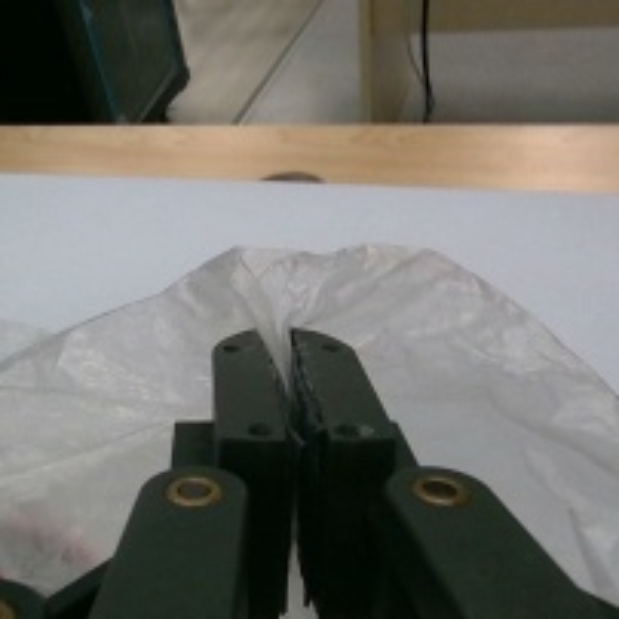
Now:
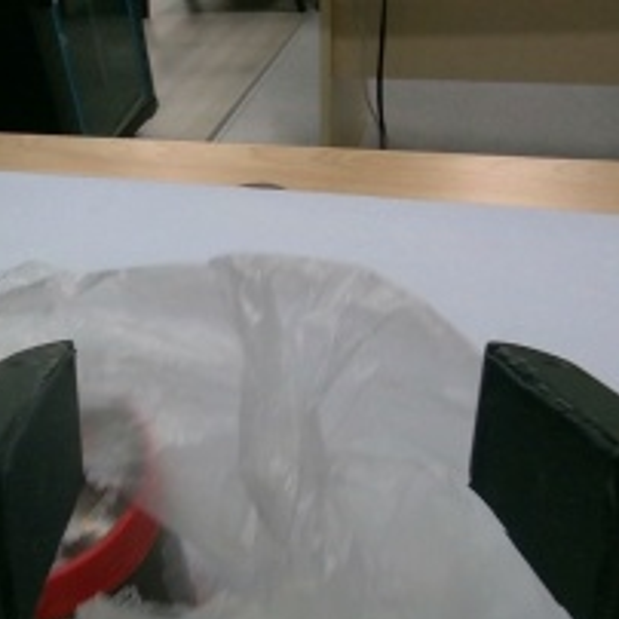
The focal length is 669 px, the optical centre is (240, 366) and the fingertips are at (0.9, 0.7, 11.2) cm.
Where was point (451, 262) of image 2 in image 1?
[529, 270]
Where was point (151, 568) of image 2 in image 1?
out of view
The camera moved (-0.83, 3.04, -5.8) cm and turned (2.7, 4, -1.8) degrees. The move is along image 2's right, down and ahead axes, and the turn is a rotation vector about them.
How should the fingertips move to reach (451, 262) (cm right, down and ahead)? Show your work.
Match in image 1: (529, 270)
Lens distortion: small
Corrected for the turn = (529, 270) rotated by (-2.7, -4, 1.8) degrees = (476, 312)
Parallax in y = 312 − 262 = 50 px
Pixels from centre = 312 − 366 = -54 px
Depth = (focal length × move down − pixels from centre × move ahead) ÷ parallax = (669 × 3.04 − (-54) × (-5.8)) ÷ 50 = (2033.76 − 313.2) ÷ 50 = 1720.56 ÷ 50 = 34.4 cm
Right of the camera = (x − centre x) × depth ÷ focal length = (451 − 240) × 34.4 ÷ 669 = 10.8 cm
Down from the camera = (y − centre y) × depth ÷ focal length = (262 − 366) × 34.4 ÷ 669 = -5.3 cm
From the fingertips = (right, down, depth) − fingertips = (10.8, -5.3, 34.4) − (0.9, 0.7, 11.2) = (9.9, -6.0, 23.2) cm
Would closing now pinch that exact spot? no
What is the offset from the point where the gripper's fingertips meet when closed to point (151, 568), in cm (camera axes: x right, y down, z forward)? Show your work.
Match in image 1: out of view, so can't triangulate
Depth by eye ≈ 16.1 cm
Right of the camera = (x − centre x) × depth ÷ focal length = (151 − 240) × 16.1 ÷ 669 = -2.1 cm
Down from the camera = (y − centre y) × depth ÷ focal length = (568 − 366) × 16.1 ÷ 669 = 4.9 cm
From the fingertips = (right, down, depth) − fingertips = (-2.1, 4.9, 16.1) − (0.9, 0.7, 11.2) = (-3.0, 4.2, 4.9) cm
Would closing now pinch that exact spot? no
